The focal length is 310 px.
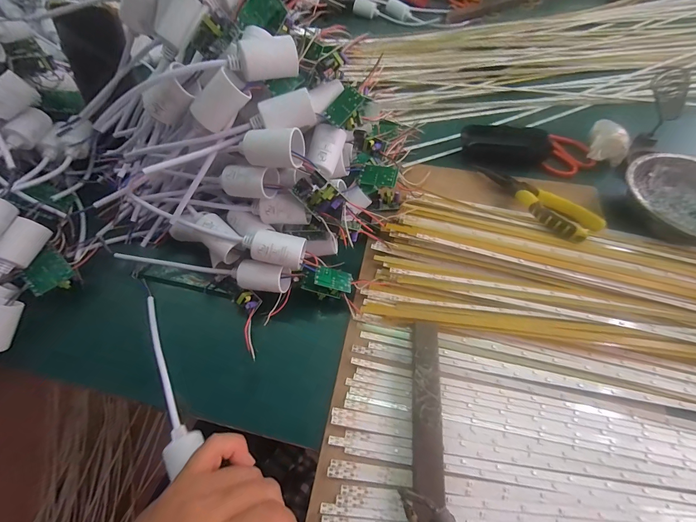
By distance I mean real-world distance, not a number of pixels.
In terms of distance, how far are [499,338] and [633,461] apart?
0.119m

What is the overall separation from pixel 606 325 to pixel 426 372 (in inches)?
6.47

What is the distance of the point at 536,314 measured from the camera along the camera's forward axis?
0.923 feet

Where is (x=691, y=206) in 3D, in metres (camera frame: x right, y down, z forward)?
(0.392, -0.062, 0.356)

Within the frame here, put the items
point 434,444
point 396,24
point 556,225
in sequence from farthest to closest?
point 396,24
point 556,225
point 434,444

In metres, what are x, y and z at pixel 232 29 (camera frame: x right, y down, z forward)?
(-0.090, -0.180, 0.244)

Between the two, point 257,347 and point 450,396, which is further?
point 257,347

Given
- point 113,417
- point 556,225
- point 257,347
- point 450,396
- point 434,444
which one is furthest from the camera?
point 113,417

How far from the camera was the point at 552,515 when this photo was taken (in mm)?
214

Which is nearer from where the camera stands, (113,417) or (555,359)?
(555,359)

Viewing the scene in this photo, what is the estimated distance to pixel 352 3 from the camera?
64.0cm

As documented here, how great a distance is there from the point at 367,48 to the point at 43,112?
18.91 inches

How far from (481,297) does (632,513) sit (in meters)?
0.173

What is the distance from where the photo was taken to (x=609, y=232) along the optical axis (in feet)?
1.109

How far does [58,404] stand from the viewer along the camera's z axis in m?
0.844

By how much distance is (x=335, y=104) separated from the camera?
281 millimetres

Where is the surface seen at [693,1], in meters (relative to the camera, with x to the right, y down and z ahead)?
(0.714, -0.535, 0.645)

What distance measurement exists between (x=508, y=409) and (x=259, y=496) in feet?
0.635

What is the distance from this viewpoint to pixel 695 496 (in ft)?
0.716

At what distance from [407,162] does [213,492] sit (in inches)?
15.02

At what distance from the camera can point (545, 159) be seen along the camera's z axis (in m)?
0.401

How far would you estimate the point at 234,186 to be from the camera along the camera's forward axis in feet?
0.880

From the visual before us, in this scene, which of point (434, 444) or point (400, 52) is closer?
point (434, 444)
